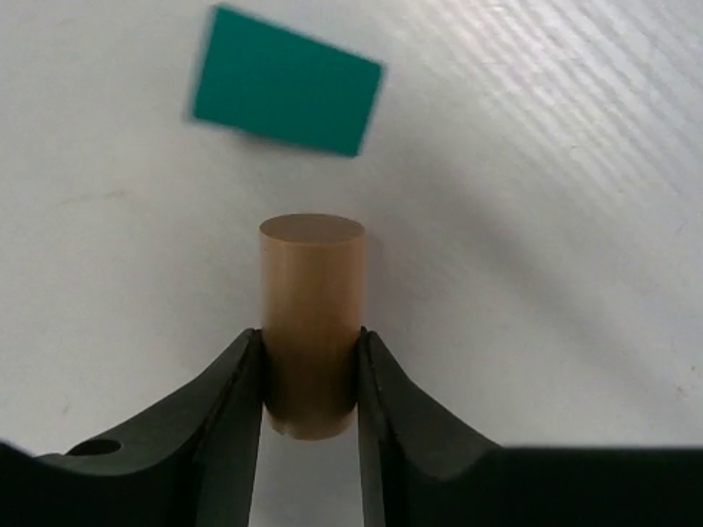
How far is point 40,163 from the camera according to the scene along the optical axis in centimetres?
16.8

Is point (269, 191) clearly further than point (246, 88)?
Yes

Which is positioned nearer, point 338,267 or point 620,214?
point 338,267

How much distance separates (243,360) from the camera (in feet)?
0.386

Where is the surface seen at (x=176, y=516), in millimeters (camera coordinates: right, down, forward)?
(-19, 27, 60)

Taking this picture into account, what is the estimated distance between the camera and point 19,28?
159mm

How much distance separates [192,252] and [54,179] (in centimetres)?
4.8

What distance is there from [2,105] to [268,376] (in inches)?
4.52

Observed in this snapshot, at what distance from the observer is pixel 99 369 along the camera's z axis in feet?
0.603

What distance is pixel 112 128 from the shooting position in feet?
0.533

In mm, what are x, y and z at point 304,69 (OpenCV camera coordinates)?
(-11, -45, 134)

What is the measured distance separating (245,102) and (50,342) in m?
0.113

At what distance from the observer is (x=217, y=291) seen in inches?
6.71

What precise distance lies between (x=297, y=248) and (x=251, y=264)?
49mm

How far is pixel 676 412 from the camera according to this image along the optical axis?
16.0cm

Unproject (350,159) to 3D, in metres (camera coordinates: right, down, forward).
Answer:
(0.000, -0.028, 0.155)

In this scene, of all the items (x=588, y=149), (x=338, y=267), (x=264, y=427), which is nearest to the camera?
(x=338, y=267)

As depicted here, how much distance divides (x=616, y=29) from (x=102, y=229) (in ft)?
0.491

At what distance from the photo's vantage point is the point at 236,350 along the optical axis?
125 mm

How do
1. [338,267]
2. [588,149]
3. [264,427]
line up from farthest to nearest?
1. [264,427]
2. [588,149]
3. [338,267]

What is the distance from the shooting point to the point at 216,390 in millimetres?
99

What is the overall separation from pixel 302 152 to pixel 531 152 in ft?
0.198

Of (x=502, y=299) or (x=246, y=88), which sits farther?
(x=502, y=299)
